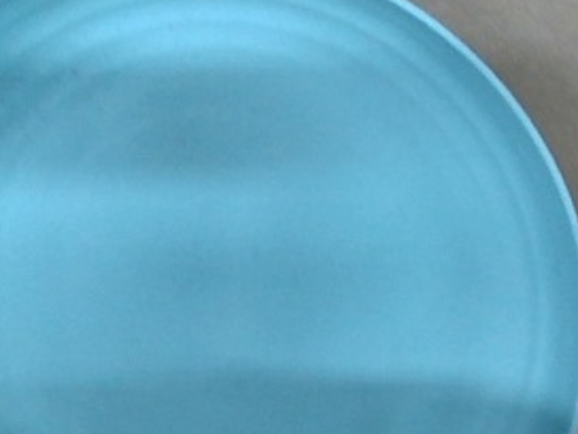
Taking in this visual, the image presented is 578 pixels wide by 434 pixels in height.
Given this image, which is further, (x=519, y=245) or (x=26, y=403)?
(x=26, y=403)

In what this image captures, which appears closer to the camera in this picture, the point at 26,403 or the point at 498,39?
the point at 498,39

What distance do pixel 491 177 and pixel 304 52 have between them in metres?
0.058

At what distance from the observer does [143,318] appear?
0.241m

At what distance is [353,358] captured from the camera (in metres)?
0.233

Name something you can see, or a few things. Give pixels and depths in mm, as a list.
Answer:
- light blue plate [215, 296]: 236 mm

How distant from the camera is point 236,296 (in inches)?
9.26

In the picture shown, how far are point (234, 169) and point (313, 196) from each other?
23 millimetres

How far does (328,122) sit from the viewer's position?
0.723ft

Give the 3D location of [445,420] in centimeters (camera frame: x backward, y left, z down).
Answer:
(-23.1, -4.5, 5.9)

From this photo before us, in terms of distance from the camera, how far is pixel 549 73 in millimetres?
211

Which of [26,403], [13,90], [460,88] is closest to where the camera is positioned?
[460,88]

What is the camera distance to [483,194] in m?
0.215

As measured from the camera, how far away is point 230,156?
22.7cm

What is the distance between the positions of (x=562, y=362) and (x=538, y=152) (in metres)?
0.057

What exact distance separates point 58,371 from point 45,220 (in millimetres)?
46

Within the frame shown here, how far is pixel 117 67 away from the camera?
0.225 meters

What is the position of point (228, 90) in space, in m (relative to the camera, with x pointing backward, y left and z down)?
(-0.223, 0.016, -0.033)
